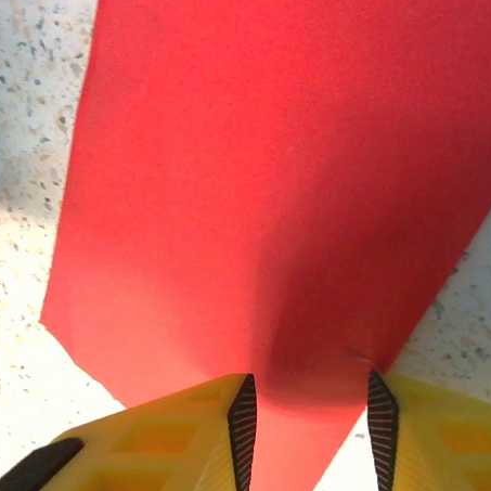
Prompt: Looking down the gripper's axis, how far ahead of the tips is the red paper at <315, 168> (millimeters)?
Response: 18

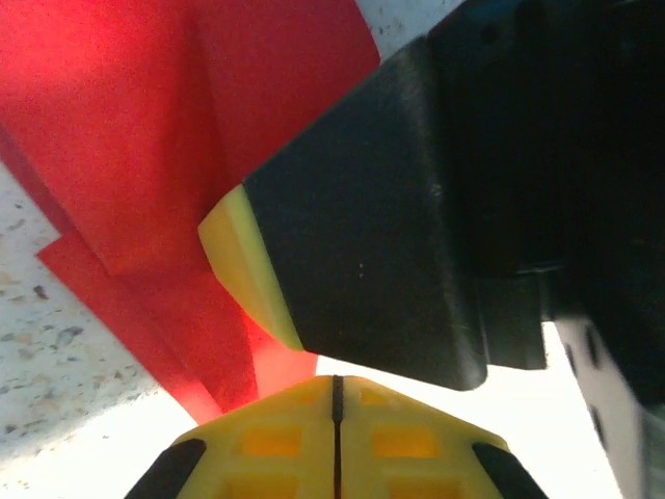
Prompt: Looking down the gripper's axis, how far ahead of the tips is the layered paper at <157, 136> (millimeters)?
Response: 31

